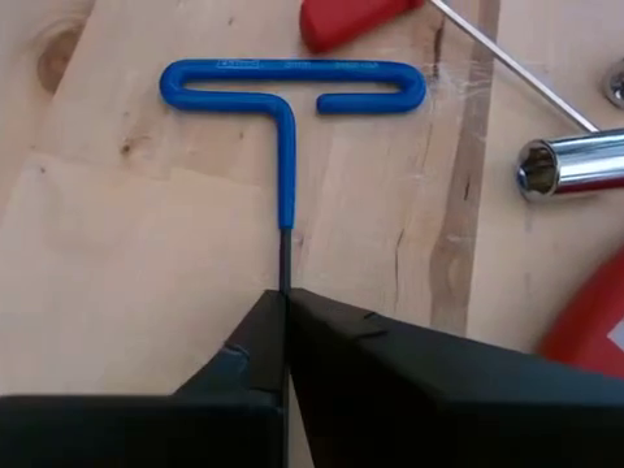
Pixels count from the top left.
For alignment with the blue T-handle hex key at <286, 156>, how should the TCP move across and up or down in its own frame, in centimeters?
Left: 0.3 cm / up: 4.1 cm.
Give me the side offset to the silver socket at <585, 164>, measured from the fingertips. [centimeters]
Right: 6.0 cm.
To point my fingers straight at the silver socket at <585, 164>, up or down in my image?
Up.
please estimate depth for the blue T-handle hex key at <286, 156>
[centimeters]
8.8 cm.
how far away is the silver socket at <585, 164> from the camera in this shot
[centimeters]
8.8 cm.
